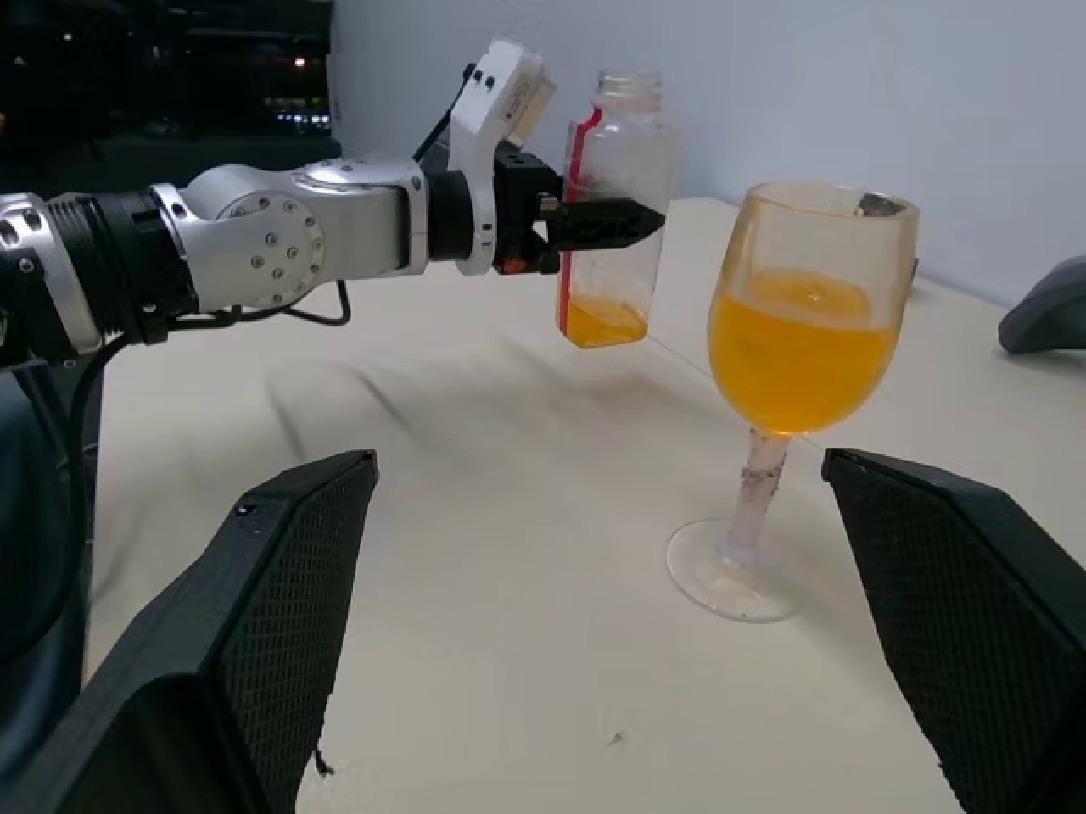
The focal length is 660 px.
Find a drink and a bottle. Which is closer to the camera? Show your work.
Drink: pixel (798, 355), depth ~ 22.5 cm
Bottle: pixel (620, 156), depth ~ 35.0 cm
Compare the depths: 22.5 < 35.0
Closer: drink
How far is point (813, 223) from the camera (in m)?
0.21
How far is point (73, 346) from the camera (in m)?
0.27
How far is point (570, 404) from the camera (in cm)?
43.3
